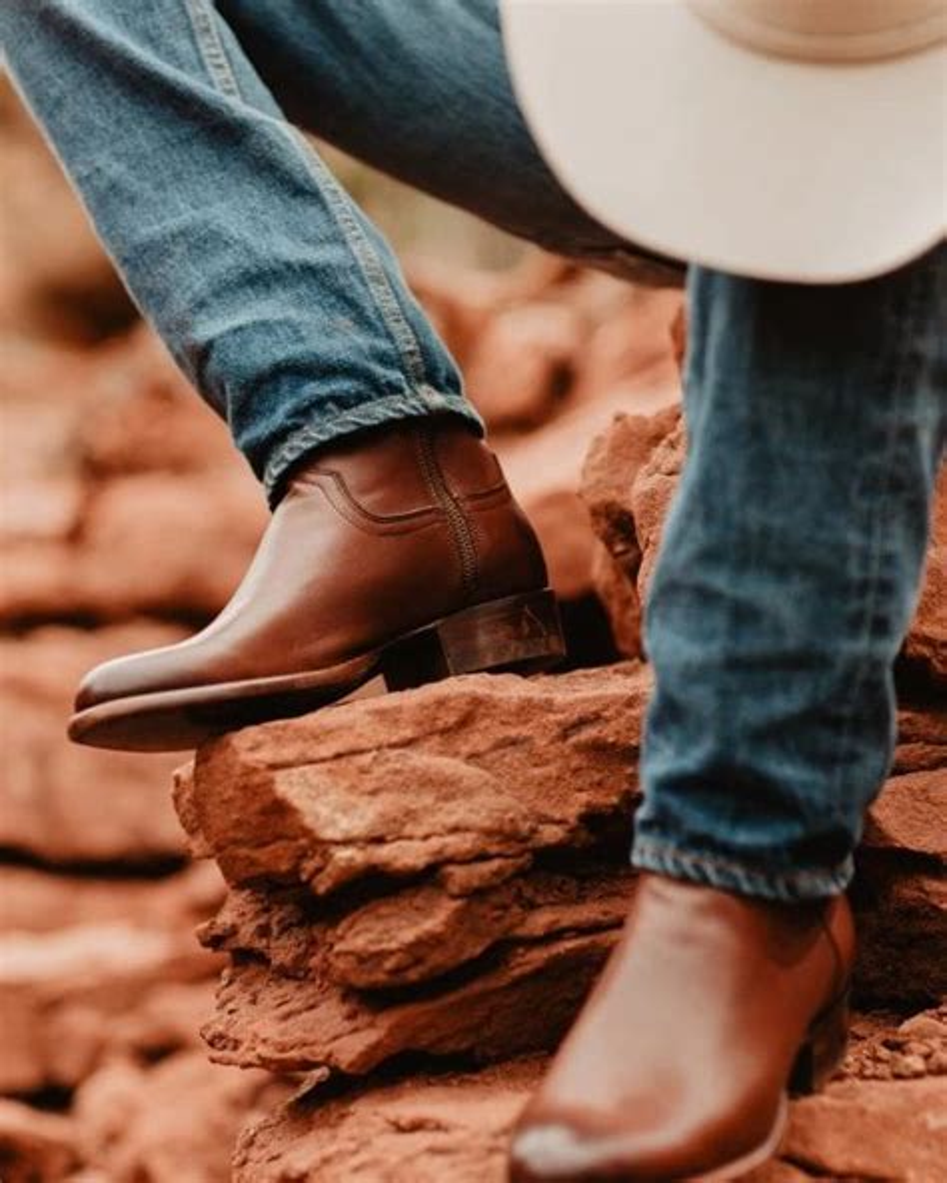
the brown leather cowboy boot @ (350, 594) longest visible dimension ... 0.3 m
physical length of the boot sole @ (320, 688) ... 0.3 m
